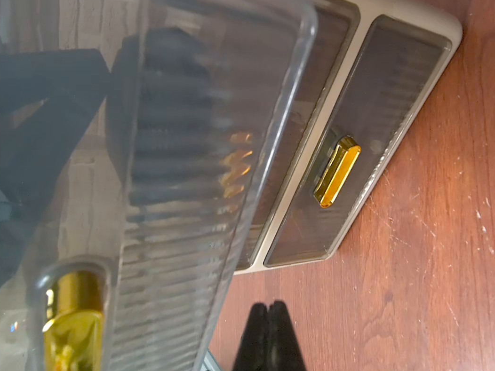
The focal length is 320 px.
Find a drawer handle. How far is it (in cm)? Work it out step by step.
Location: (348, 150)
Edges: (319, 203), (353, 139)
Span in the image = sqrt((353 - 319)**2 + (203 - 139)**2) = 72 px
Physical span ~ 4.8 cm
Distance = focal length * physical span / span in the image = 320 * 4.8 / 72 = 21.3 cm
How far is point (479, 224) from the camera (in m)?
0.181
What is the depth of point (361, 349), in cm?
25.5
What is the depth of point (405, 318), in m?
0.221
